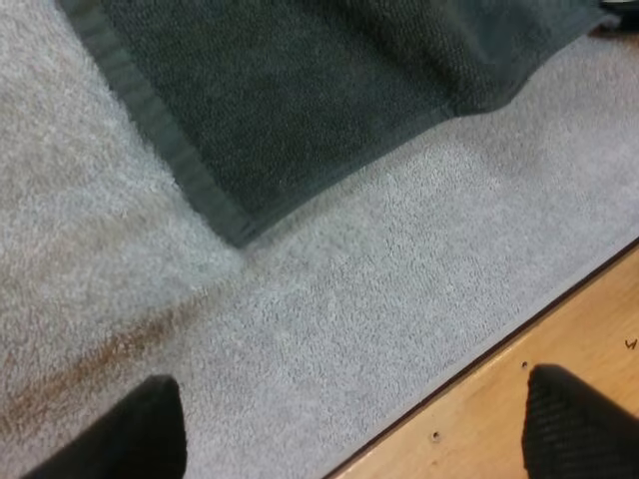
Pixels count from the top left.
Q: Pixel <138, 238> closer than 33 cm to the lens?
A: yep
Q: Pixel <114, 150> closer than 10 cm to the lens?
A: nope
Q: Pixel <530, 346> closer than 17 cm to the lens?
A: nope
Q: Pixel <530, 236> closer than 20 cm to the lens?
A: nope
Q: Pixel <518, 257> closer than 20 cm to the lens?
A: nope
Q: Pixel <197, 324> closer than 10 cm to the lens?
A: nope
